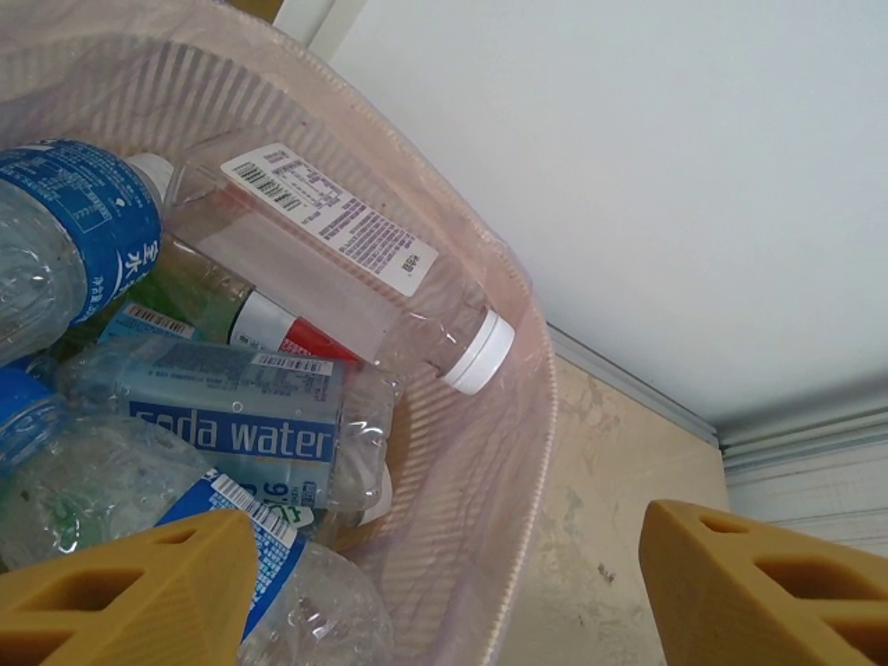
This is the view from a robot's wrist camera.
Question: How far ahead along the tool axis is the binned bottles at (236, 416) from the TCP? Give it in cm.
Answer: 9.9 cm.

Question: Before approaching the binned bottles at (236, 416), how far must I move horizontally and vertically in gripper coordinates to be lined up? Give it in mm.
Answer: Left by 78 mm, down by 47 mm.

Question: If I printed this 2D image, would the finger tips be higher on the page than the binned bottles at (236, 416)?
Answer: No.

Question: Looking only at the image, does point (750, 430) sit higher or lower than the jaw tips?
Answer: Higher.

